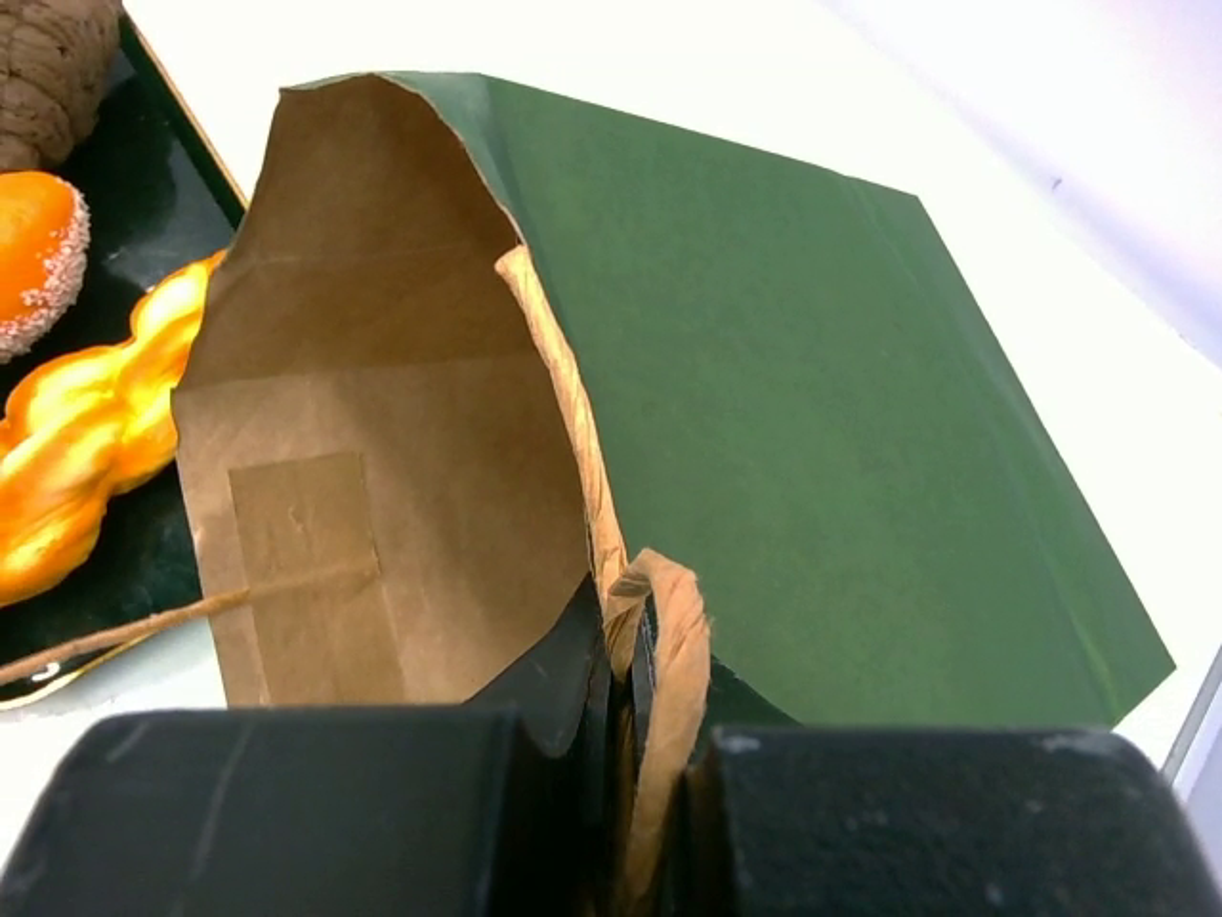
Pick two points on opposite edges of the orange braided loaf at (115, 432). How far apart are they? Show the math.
Real size ≈ 6.1 cm
Edge pixels: (38, 366), (160, 471)
Size in the image = √((160 - 38)² + (471 - 366)²) = 161 px
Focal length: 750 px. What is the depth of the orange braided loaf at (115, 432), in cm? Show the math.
Distance = focal length · real size / size in the image = 750 · 6.1 / 161 = 28.4 cm
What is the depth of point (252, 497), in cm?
22.7
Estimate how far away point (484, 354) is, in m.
0.24
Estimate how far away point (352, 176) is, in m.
0.17
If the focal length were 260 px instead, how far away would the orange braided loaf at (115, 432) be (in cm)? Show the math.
Distance = focal length · real size / size in the image = 260 · 6.1 / 161 = 9.9 cm
